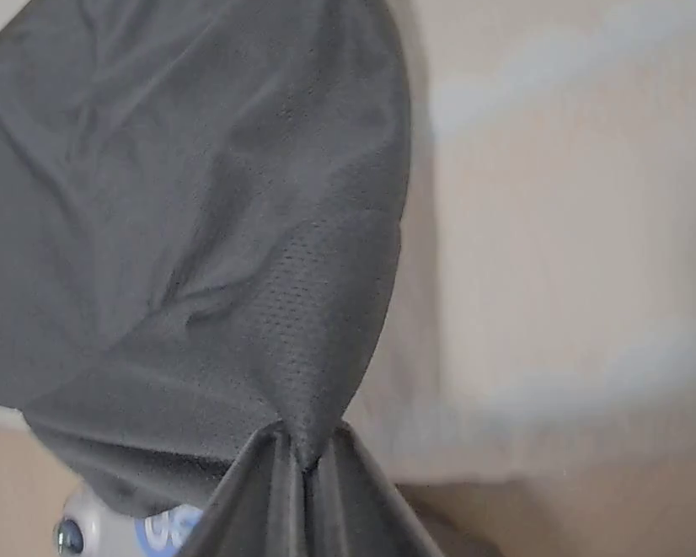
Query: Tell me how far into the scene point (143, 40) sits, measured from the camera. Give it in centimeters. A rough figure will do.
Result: 19 cm, roughly.
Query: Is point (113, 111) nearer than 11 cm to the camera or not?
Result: No
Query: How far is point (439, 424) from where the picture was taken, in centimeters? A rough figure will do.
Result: 10 cm from the camera.
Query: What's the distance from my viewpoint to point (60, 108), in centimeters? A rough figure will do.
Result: It's 22 cm away.
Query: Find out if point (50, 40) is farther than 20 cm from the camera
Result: Yes
